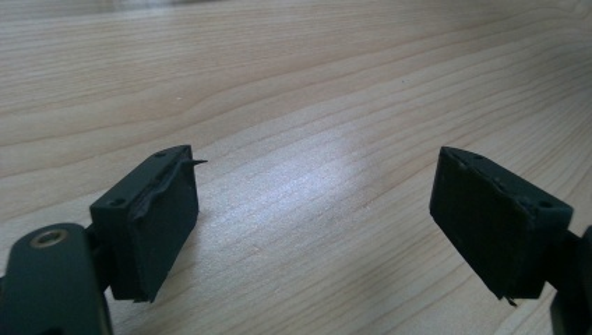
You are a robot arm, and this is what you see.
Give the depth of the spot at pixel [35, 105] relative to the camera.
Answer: 11.6 cm or so.
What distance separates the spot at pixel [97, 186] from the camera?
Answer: Around 10.8 cm.
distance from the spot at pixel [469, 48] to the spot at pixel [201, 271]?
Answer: approx 21.9 cm
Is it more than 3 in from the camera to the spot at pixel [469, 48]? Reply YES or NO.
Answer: YES
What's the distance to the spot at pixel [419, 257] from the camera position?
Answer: The depth is 12.5 cm.
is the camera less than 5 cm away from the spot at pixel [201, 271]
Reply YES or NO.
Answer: NO
